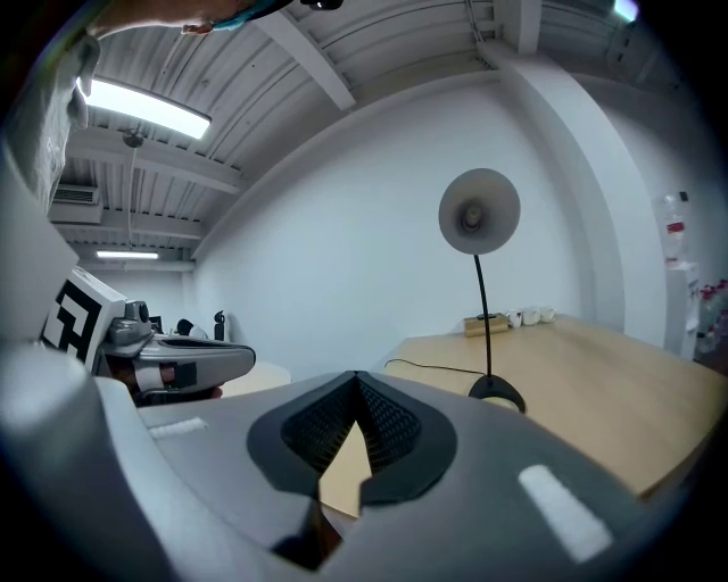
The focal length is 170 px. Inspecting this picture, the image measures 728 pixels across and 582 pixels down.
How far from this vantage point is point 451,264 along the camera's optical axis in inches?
37.65

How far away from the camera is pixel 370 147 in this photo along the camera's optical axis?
1.132m

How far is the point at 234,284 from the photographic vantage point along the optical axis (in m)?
2.003

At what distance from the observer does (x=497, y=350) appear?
0.575m

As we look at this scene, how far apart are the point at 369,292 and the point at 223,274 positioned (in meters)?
2.338

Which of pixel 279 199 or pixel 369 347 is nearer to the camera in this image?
pixel 369 347

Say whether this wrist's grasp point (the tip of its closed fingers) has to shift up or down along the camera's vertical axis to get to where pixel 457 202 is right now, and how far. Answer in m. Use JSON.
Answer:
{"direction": "up", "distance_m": 0.199}

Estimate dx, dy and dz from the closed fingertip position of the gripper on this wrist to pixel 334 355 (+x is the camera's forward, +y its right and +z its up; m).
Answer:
(1.233, -0.204, -0.502)

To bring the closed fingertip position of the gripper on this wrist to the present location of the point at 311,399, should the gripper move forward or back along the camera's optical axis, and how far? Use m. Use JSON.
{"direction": "back", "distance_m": 0.037}

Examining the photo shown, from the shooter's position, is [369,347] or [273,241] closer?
[369,347]

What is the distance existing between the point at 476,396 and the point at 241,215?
2.730 metres

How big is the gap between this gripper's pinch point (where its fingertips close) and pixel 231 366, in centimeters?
10.7

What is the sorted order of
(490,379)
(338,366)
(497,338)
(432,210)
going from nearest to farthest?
1. (490,379)
2. (497,338)
3. (432,210)
4. (338,366)

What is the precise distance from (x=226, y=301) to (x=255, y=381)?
2.062m

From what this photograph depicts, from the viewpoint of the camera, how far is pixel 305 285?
1441 millimetres

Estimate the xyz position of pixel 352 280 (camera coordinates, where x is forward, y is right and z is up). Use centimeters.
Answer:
(124.9, -6.4, 5.4)

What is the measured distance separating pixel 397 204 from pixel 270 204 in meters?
1.401

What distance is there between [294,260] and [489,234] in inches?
58.81

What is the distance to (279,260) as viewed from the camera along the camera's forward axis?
1.580m

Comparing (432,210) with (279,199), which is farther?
(279,199)

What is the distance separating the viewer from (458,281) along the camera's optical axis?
3.084ft

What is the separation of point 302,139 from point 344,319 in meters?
1.748

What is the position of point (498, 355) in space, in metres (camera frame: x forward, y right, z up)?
(0.537, 0.537, -0.264)

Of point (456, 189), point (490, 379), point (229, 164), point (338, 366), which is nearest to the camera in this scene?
point (456, 189)

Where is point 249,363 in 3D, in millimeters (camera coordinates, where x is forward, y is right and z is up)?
(137, -104, -71)

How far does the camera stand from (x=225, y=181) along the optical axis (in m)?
1.544

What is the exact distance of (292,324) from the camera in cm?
153.0
